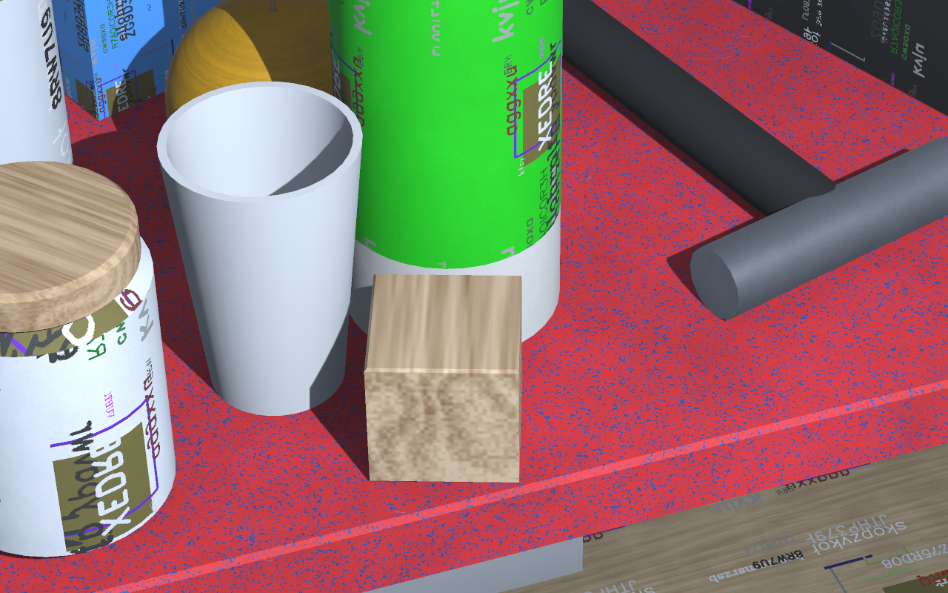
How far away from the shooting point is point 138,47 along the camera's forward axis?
40.11 inches

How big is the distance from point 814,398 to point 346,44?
19.8 centimetres

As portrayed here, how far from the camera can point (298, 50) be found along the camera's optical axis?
0.93 meters

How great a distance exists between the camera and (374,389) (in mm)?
842

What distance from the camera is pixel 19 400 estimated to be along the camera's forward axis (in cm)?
79.4

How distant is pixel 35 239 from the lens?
31.23 inches

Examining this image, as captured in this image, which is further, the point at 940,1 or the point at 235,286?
the point at 940,1

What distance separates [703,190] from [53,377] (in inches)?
11.57

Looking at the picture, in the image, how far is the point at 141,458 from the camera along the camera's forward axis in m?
0.83

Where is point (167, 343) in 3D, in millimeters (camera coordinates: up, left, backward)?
(-16, 106, -923)

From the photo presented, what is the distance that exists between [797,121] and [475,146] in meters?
0.20

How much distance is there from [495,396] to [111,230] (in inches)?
5.27

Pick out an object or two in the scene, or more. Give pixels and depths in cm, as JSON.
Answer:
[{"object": "cube", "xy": [444, 378], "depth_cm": 83.8}]

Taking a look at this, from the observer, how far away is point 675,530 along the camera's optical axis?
6.863 feet

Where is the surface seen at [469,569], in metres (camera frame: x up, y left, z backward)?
(-0.206, 0.003, -2.016)

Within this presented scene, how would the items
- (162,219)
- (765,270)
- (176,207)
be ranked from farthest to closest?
(162,219)
(765,270)
(176,207)

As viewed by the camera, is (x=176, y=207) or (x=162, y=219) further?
(x=162, y=219)

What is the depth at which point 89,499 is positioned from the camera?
32.44 inches
